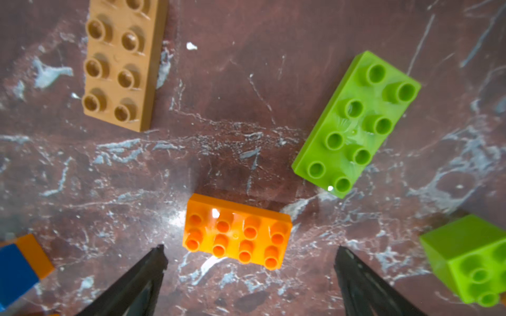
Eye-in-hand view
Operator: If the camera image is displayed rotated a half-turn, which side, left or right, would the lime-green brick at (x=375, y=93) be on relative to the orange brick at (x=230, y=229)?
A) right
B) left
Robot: B) left
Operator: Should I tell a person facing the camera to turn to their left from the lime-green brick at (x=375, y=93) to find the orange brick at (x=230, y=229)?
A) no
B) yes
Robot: A) no
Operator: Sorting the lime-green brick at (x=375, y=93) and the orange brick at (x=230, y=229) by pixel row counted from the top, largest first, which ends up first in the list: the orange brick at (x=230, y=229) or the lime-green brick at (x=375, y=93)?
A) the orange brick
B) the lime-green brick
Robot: A) the orange brick
